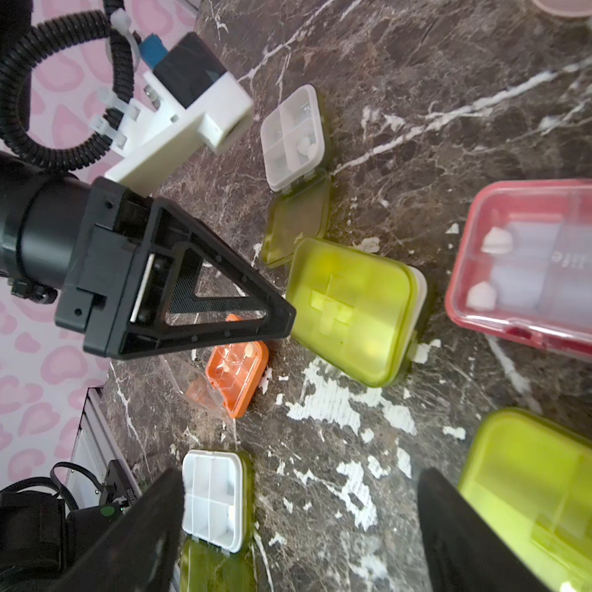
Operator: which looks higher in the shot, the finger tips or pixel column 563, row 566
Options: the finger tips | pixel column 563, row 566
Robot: the finger tips
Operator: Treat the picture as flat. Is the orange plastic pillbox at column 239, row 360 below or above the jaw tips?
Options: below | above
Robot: above
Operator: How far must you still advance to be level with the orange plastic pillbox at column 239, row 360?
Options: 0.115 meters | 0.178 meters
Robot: 0.178 meters
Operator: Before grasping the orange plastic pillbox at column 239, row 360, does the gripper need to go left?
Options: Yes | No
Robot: Yes
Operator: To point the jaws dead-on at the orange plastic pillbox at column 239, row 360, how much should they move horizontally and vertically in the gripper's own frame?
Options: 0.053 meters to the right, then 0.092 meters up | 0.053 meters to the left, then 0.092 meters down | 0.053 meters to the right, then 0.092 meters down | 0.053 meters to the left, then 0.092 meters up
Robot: 0.053 meters to the left, then 0.092 meters down
